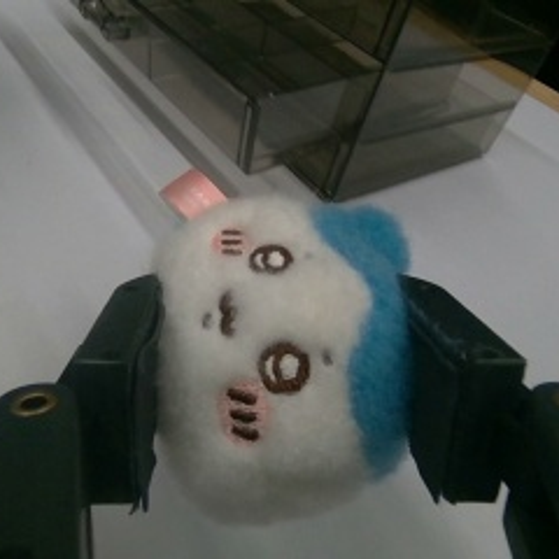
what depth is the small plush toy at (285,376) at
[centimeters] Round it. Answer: 8 cm.
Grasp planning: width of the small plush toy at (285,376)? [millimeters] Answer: 40 mm.
